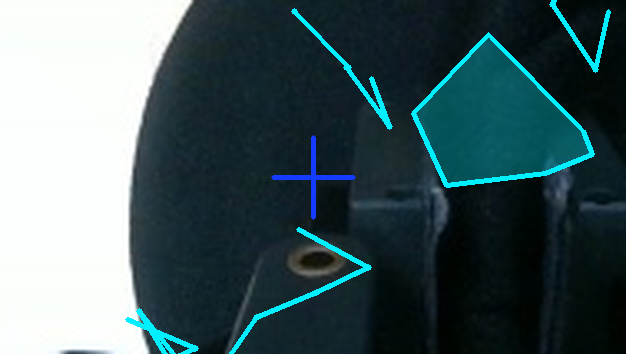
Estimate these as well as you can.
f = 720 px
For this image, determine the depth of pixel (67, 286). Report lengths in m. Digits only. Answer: 0.38
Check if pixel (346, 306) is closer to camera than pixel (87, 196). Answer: yes
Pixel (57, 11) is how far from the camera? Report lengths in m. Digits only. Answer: 0.40
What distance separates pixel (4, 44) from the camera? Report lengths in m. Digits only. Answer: 0.39
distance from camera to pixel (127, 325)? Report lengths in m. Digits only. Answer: 0.38
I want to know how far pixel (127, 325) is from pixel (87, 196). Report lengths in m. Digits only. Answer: 0.07
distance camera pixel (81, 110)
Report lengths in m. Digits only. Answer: 0.39
